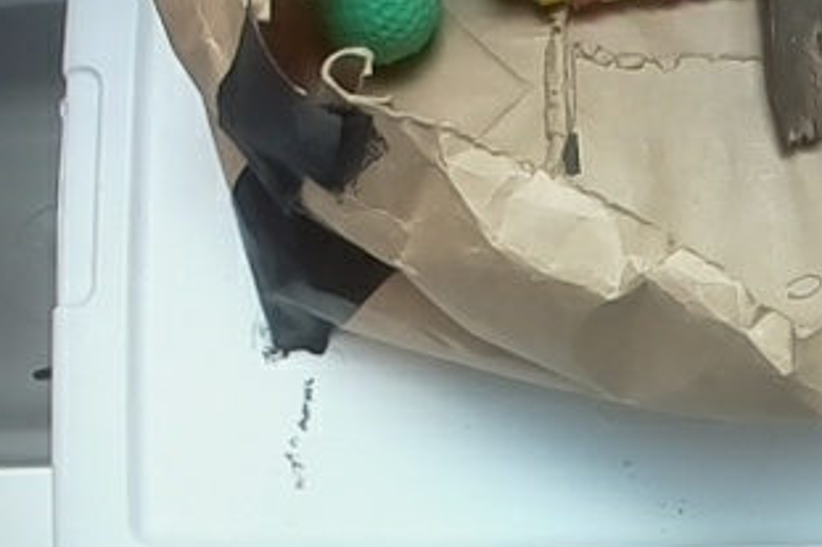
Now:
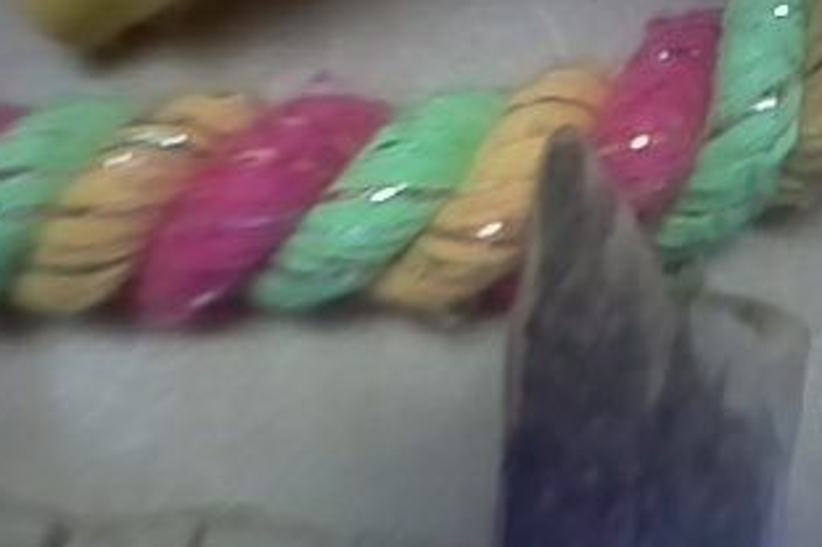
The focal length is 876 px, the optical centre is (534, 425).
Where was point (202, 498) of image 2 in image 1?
[680, 44]
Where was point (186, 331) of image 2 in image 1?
[669, 3]
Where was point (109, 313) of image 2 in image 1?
[648, 1]
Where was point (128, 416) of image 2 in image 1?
[657, 26]
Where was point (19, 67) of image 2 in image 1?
out of view
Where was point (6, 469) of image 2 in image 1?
[626, 43]
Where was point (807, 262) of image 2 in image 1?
out of view
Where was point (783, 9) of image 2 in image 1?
out of view
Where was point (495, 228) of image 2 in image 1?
out of view
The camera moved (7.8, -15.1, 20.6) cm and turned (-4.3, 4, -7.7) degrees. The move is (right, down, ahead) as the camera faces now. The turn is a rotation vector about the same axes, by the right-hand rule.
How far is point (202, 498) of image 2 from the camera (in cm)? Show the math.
Same point in image 1: (680, 44)
Lens distortion: small
Corrected for the turn = (680, 44) rotated by (4.3, -4, 7.7) degrees = (677, -12)
Disparity in y = -12 − 498 = -510 px
Pixels from centre = -12 − 425 = -437 px
Depth = (focal length × move down − pixels from centre × move ahead) ÷ disparity = (876 × (-15.1) − (-437) × 20.6) ÷ (-510) = (-13227.6 − (-9002.2)) ÷ (-510) = -4225.4 ÷ (-510) = 8.3 cm
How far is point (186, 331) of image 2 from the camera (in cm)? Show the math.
Same point in image 1: (669, 3)
Lens distortion: small
Corrected for the turn = (669, 3) rotated by (4.3, -4, 7.7) degrees = (672, -57)
Disparity in x = 672 − 186 = 486 px
Pixels from centre = 672 − 534 = 138 px
Depth = (focal length × move right − pixels from centre × move ahead) ÷ disparity = (876 × 7.8 − 138 × 20.6) ÷ 486 = (6832.8 − 2842.8) ÷ 486 = 3990 ÷ 486 = 8.2 cm
